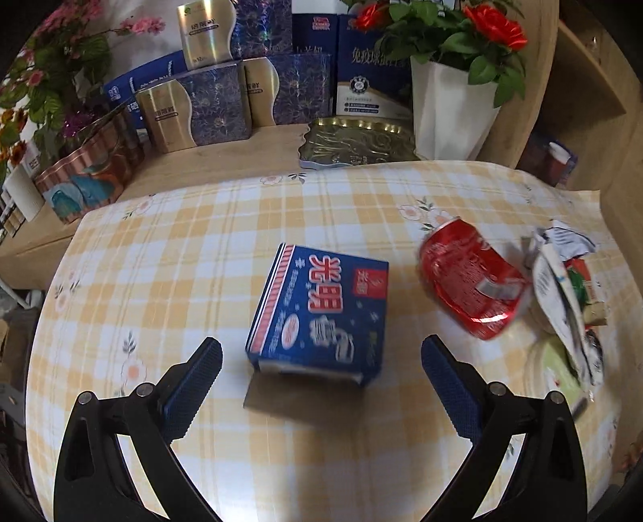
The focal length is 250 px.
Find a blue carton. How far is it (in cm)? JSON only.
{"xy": [322, 313], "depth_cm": 15.0}
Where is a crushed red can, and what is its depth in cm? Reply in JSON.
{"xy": [470, 277], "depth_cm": 17.0}
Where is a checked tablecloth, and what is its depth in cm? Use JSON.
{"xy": [181, 249], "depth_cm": 22.8}
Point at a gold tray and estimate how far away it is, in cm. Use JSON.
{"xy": [358, 141], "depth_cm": 42.4}
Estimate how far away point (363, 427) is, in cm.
14.0
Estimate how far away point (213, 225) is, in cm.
24.7
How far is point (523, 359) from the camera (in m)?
0.159
